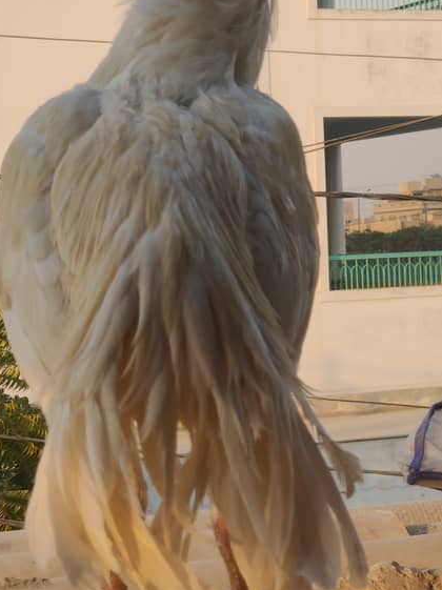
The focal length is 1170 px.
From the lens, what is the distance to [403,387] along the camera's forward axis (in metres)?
14.6

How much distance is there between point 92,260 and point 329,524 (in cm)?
62

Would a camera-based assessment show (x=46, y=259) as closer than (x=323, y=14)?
Yes

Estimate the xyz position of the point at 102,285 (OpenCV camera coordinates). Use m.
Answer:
(-0.21, -0.02, 2.04)

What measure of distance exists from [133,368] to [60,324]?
0.93ft

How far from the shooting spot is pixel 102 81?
2487 millimetres

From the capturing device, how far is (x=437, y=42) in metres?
14.7

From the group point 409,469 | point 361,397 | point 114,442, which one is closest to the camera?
point 114,442

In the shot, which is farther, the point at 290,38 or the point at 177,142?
the point at 290,38

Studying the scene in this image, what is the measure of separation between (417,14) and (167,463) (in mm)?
13450

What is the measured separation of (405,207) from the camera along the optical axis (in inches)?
1750

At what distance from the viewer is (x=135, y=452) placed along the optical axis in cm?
201

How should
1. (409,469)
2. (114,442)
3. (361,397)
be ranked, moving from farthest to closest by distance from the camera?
(361,397) → (409,469) → (114,442)

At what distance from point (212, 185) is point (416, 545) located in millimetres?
1785

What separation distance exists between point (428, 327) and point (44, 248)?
12832mm

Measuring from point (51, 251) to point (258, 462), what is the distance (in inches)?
22.7

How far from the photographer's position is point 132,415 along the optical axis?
203cm

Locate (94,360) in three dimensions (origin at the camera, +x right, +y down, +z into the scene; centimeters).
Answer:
(-21, 11, 198)

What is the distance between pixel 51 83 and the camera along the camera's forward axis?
13.8m

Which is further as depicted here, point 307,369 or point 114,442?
point 307,369

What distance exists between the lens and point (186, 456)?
2.11m

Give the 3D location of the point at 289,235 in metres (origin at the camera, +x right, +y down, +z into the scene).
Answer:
(0.14, -0.12, 2.31)

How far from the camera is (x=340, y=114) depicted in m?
14.6
